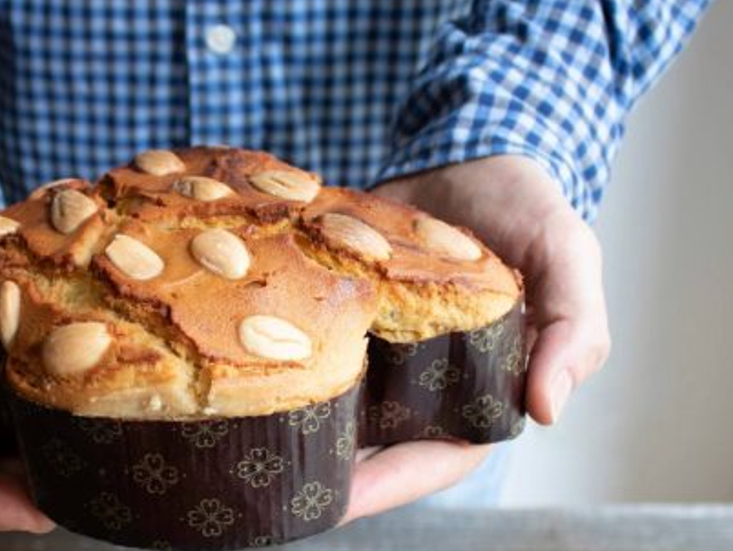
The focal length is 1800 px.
Looking at this picture, how long is the almond at (274, 338)? (in mm)
22mm

open gripper how much for the almond at (274, 338)? (in mm)
13mm

Determine the distance from the almond at (274, 338) to the brown paper baking mold at (194, 473). (in mm)
48mm

